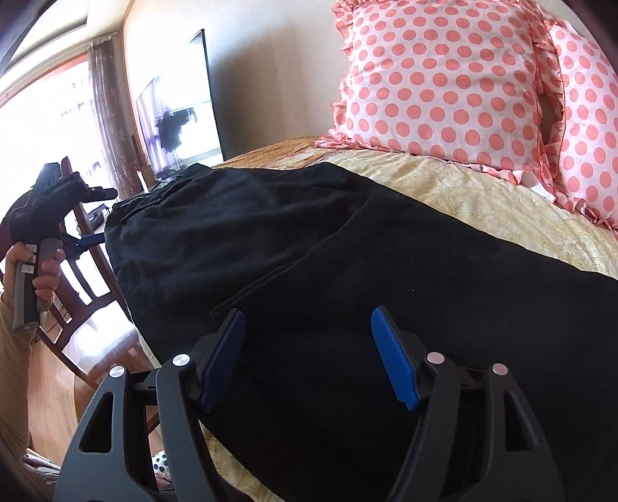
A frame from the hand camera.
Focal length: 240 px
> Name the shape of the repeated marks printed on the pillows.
Round dots
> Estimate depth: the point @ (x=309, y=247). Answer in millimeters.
approximately 173 mm
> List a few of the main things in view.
Black fabric, pillows, chair, curtain, grippers
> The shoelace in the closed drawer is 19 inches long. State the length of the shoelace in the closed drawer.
The shoelace is 19 inches long.
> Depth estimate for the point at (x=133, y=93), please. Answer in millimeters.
approximately 1715 mm
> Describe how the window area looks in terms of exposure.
Very bright and overexposed
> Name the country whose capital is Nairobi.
Kenya
